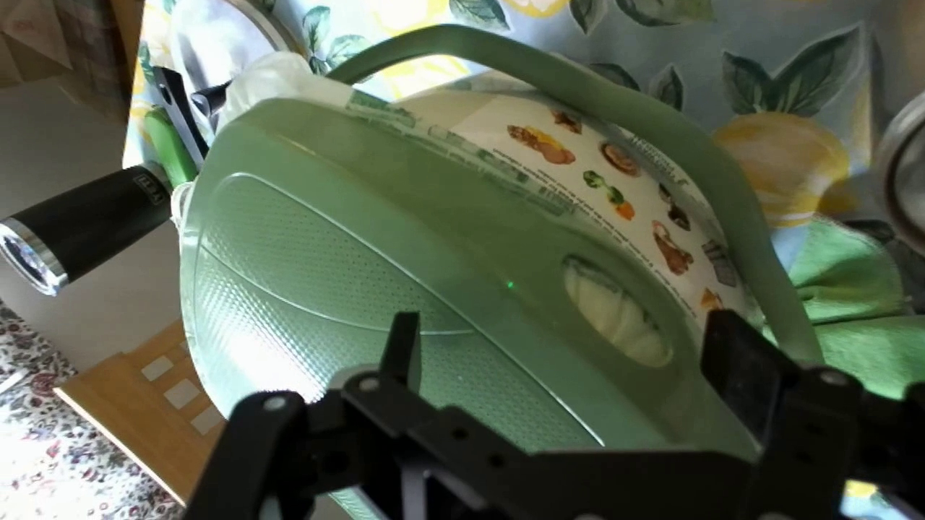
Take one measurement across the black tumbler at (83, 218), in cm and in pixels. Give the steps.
Physical span ≈ 8.7 cm
Opposite edges: (70, 190), (103, 262)
Span in the image = √((103 - 70)² + (262 - 190)²) = 79 px
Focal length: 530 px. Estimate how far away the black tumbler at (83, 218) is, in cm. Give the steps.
Distance from the camera = focal length · physical span / span in the image = 530 · 8.7 / 79 = 58.4 cm
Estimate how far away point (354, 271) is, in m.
0.17
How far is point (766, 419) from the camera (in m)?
0.13
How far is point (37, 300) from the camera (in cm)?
128.1
